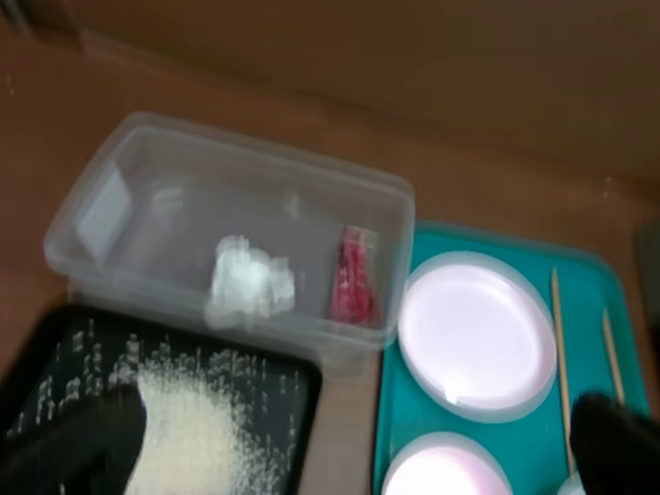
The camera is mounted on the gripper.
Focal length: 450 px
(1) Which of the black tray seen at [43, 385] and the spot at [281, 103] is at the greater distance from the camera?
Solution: the spot at [281, 103]
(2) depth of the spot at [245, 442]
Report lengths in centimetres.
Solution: ~42.3 centimetres
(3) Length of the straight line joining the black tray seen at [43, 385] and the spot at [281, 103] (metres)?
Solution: ~0.461 metres
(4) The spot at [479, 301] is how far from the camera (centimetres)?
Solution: ~52.7 centimetres
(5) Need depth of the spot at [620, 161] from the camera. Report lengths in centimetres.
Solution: ~64.4 centimetres
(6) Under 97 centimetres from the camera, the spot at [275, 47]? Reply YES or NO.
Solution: YES
